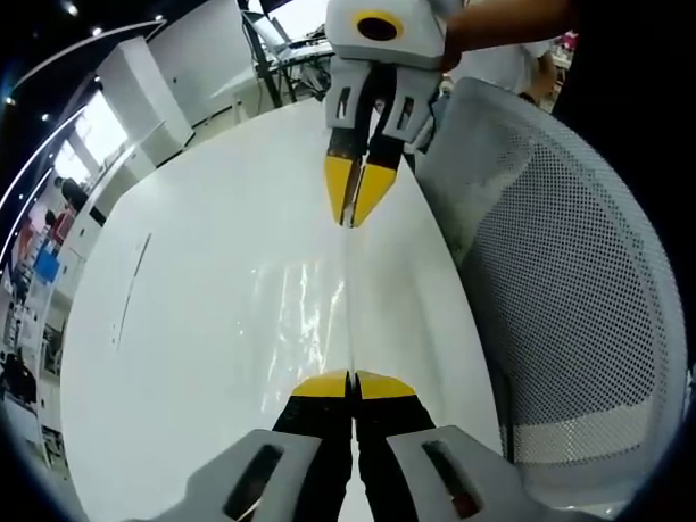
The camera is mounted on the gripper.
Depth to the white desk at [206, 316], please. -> Around 280 millimetres.
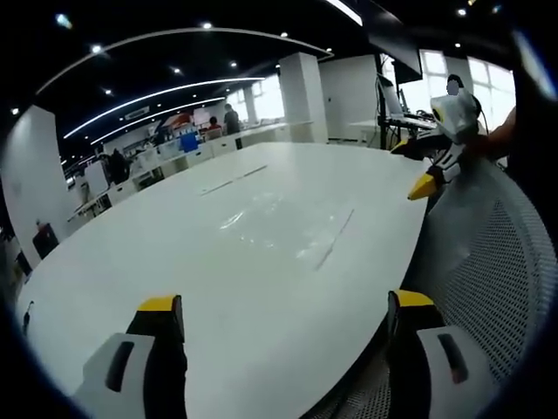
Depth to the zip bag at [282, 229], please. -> Around 340 millimetres.
